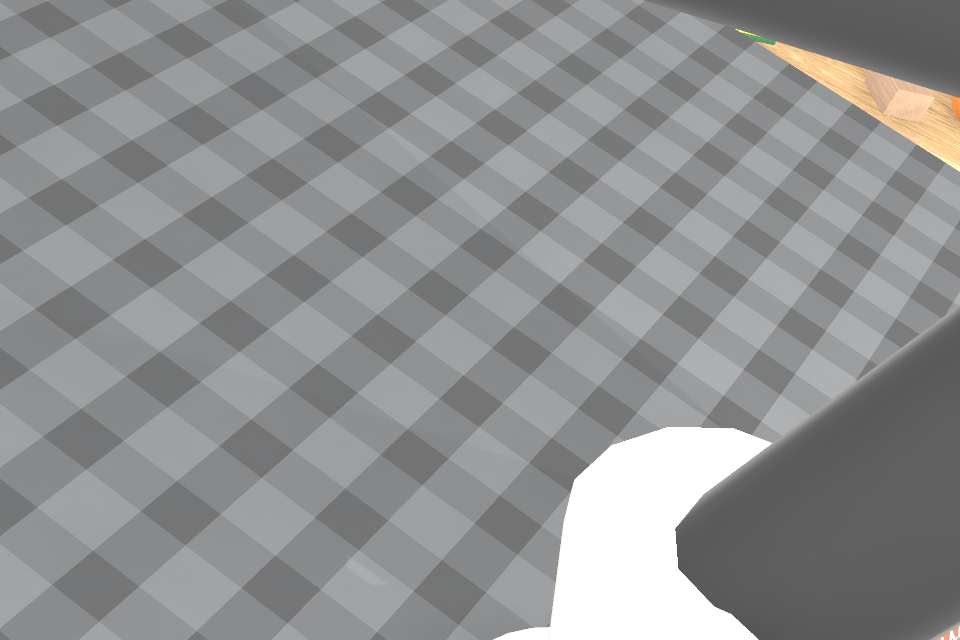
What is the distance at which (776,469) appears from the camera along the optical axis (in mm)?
468

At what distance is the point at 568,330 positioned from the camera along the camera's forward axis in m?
0.799

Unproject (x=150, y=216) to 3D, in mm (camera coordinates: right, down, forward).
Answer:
(-154, -48, 750)

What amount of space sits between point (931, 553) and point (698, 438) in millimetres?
111

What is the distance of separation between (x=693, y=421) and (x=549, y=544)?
0.128 meters

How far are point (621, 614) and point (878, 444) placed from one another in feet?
0.313

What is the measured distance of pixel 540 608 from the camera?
2.172ft

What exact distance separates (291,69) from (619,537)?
44.8 centimetres

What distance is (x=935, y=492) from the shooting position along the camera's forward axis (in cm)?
42.6

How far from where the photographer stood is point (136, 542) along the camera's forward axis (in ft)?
2.015

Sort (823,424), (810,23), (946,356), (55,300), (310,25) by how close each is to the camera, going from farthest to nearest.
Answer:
(310,25) → (55,300) → (823,424) → (946,356) → (810,23)

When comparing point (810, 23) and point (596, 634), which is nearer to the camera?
point (810, 23)

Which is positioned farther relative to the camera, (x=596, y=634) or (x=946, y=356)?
(x=596, y=634)

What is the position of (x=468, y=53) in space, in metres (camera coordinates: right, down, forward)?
(-0.007, -0.158, 0.952)

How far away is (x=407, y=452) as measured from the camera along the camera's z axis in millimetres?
699

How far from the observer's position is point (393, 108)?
884 mm

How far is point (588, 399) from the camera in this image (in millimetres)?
767

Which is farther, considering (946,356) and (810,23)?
(946,356)

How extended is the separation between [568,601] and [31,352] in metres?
0.276

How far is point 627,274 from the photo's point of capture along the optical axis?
850 mm

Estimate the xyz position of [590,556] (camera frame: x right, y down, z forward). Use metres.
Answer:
(0.035, 0.075, 0.510)

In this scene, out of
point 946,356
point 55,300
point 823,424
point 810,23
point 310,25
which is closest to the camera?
point 810,23

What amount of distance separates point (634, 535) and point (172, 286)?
0.299 m
